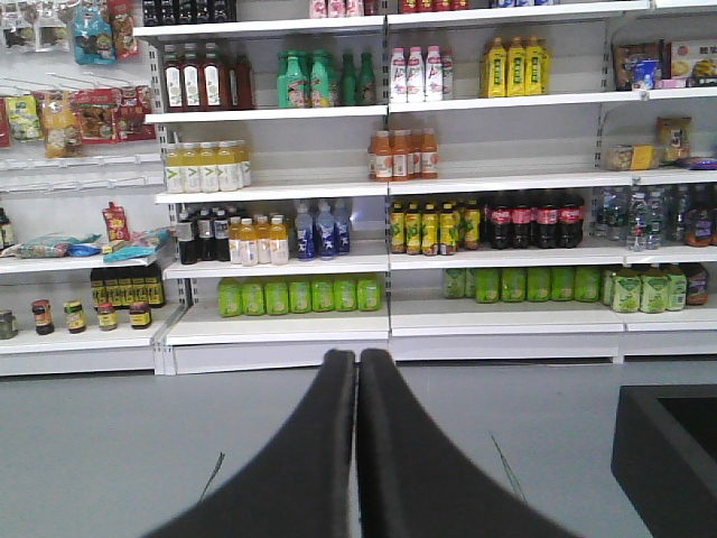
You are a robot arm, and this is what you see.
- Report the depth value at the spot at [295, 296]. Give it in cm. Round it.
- 233 centimetres from the camera.
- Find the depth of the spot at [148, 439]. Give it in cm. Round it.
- That's 180 centimetres.
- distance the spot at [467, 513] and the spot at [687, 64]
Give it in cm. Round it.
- About 256 centimetres apart.
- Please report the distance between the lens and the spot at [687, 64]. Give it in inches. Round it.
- About 85 inches.
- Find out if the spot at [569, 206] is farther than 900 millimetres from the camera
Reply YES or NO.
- YES
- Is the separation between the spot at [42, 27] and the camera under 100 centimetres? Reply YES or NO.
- NO
